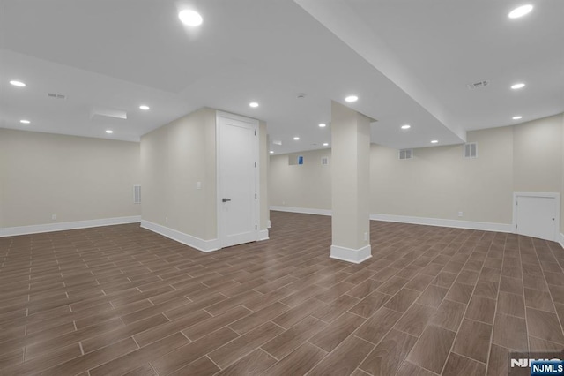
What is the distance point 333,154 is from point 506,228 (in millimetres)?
5608

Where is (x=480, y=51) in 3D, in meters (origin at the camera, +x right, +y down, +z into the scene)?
(2.28, -1.56, 2.75)

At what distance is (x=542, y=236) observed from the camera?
552 cm

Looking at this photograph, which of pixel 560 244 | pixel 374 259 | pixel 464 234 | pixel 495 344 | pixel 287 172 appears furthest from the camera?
pixel 287 172

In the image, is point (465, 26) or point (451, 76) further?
point (451, 76)

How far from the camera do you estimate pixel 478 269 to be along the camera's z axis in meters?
3.62

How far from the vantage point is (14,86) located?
355 cm

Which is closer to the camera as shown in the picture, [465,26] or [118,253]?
[465,26]

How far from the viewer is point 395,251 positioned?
4617mm

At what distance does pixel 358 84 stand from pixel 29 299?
177 inches

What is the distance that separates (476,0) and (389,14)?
0.67 m

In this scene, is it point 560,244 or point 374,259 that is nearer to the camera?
point 374,259

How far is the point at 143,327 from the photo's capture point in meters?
2.18

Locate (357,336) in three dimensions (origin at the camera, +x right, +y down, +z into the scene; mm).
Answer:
(636, 1254, 2027)

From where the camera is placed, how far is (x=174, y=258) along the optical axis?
4207mm

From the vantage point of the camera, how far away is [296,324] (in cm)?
221

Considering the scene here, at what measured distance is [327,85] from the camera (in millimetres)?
2871

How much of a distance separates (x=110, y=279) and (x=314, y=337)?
2.92 metres

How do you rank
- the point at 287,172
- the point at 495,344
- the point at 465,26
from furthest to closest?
the point at 287,172, the point at 465,26, the point at 495,344

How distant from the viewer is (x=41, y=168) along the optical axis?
6590 millimetres

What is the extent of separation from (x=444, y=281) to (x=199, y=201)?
416 centimetres

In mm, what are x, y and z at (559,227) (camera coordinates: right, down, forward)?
(5948, 842, 5152)

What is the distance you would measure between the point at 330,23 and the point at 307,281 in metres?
2.84
